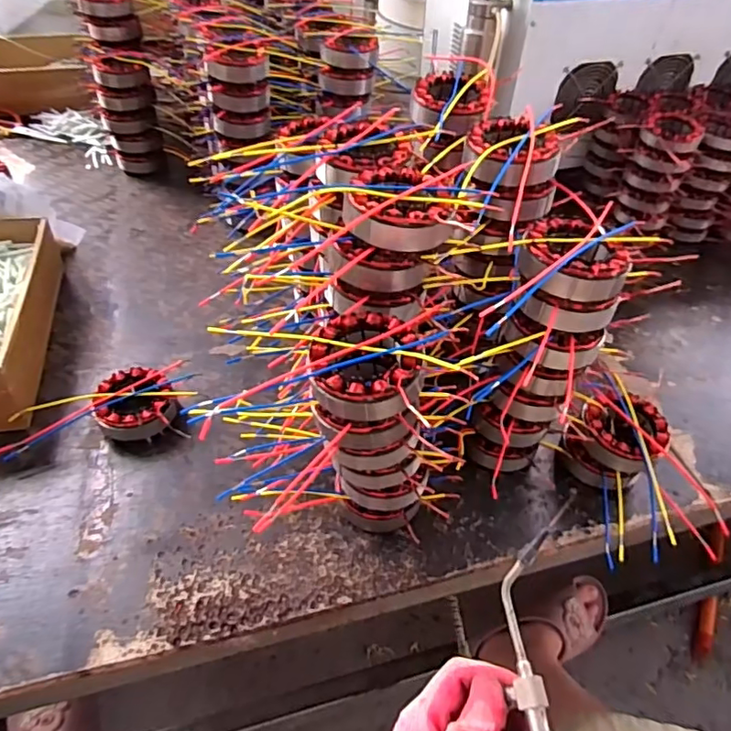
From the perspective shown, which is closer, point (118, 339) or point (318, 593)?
point (318, 593)

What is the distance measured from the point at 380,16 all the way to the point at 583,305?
114.6 centimetres

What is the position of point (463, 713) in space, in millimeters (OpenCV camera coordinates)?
(55, 193, 305)

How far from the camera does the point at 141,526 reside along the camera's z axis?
0.540 metres

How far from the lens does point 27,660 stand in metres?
0.451

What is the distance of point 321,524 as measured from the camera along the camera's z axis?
554 mm

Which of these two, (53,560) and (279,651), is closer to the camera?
(53,560)

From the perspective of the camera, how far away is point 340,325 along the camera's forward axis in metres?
0.429

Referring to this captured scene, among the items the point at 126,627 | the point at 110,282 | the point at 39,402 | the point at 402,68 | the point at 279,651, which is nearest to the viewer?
the point at 126,627

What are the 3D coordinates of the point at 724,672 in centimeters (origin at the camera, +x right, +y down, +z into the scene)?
(63.0, 54.0, 96.5)

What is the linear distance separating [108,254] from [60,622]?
561 millimetres

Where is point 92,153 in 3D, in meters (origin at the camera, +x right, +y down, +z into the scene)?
(-0.520, -0.405, 1.048)

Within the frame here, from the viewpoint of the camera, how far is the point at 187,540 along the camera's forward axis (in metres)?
0.533

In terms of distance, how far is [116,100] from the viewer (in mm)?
925

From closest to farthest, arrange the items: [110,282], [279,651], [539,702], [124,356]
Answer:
[539,702] < [124,356] < [110,282] < [279,651]

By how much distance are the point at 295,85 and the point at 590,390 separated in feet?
2.236

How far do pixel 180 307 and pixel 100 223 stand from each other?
0.263 m

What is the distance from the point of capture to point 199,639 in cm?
47.3

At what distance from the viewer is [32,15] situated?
4.279 ft

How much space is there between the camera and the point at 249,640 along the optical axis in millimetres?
512

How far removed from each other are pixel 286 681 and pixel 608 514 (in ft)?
2.285

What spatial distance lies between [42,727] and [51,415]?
1.349 ft

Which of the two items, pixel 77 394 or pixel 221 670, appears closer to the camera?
pixel 77 394
